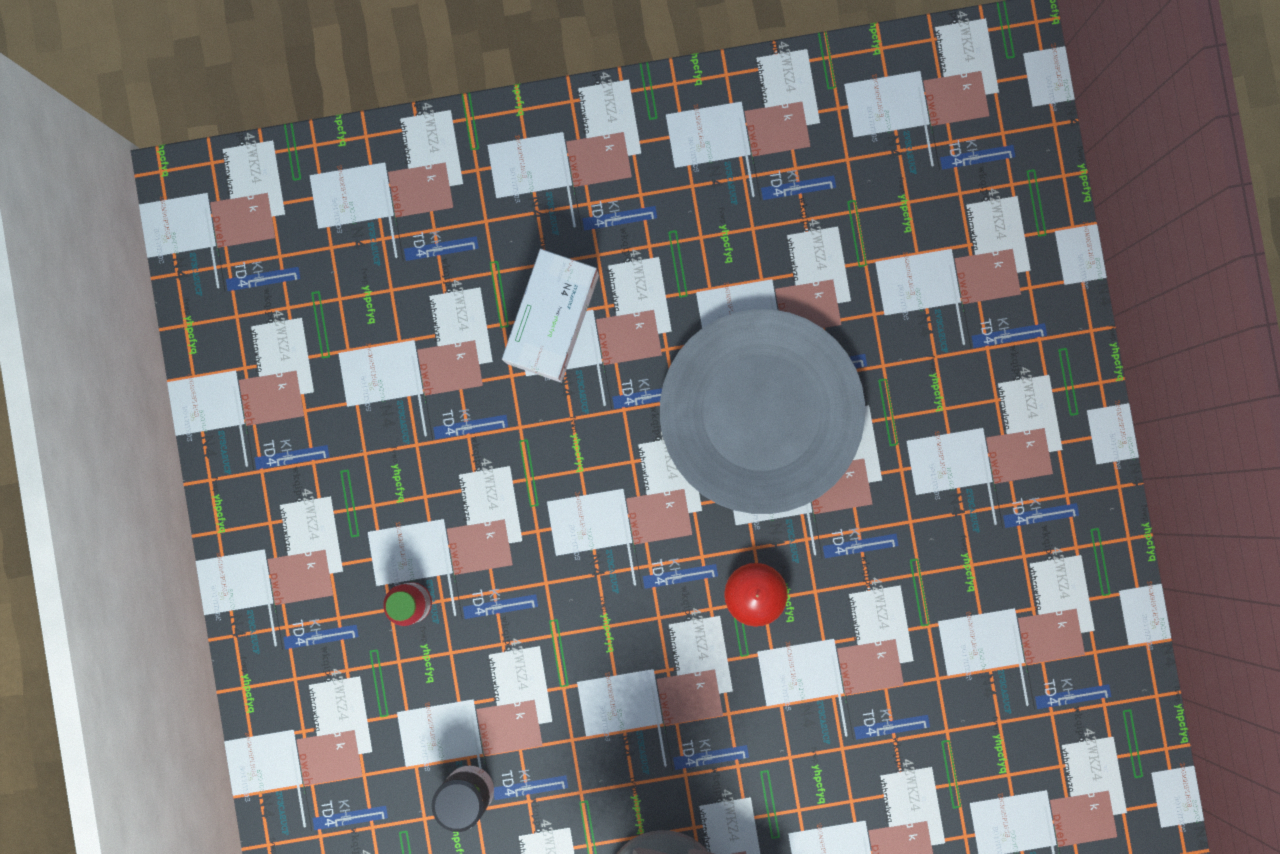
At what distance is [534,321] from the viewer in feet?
7.48

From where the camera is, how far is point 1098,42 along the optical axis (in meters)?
2.19

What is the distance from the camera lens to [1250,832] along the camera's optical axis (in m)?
2.12

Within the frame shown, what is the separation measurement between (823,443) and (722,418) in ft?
0.37

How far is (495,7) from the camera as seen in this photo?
3.11 metres

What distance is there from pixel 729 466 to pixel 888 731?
332 mm

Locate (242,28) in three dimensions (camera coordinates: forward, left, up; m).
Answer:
(3.111, 0.572, 0.573)

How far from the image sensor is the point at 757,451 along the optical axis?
233.9 cm

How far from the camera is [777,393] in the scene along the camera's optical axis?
2341mm

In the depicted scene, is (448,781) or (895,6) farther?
(895,6)

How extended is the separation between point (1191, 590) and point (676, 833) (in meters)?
0.60

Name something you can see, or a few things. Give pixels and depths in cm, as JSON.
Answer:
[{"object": "can", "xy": [462, 799], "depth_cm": 219.9}, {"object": "plate", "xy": [762, 411], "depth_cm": 234.0}]

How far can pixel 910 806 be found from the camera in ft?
7.62

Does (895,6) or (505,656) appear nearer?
(505,656)

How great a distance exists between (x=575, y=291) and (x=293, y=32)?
3.366 ft

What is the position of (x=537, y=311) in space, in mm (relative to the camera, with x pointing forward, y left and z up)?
(2280, 108, 122)

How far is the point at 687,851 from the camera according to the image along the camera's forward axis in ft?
7.52

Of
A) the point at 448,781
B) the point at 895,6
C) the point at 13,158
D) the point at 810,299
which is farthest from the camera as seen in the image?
the point at 895,6
